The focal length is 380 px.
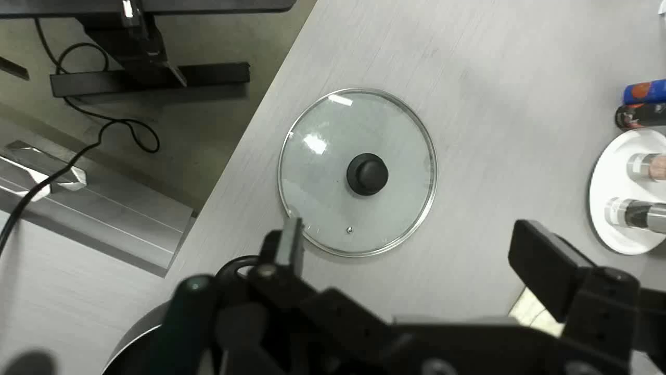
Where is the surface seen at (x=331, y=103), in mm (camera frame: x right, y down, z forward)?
(-4, -125, 553)

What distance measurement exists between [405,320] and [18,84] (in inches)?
54.08

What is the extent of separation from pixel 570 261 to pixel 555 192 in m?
0.629

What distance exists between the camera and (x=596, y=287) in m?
0.110

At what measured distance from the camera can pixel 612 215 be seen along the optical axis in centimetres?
67.0

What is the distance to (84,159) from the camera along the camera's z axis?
1185 mm

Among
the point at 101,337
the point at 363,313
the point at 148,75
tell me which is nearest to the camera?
the point at 363,313

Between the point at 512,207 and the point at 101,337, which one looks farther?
the point at 512,207

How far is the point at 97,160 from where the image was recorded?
50.47 inches

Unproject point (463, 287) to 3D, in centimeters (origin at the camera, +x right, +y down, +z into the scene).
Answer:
(21.7, 16.4, 63.9)

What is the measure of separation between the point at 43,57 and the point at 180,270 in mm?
1131

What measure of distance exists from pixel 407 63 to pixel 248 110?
92.3cm

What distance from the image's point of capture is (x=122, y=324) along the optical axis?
19.58 inches

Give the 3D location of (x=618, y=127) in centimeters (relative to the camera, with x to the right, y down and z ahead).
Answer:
(51.6, -11.2, 69.4)

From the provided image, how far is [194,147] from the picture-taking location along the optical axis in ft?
4.459

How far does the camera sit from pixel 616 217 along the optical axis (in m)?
0.663

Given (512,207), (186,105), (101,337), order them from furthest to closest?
(186,105), (512,207), (101,337)

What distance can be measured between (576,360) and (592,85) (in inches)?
29.67

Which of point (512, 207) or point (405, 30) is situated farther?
point (512, 207)

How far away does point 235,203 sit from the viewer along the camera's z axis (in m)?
0.535

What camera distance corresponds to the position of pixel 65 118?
1.251m

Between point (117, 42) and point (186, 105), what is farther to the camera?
point (186, 105)

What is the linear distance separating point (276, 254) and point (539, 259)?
0.311ft
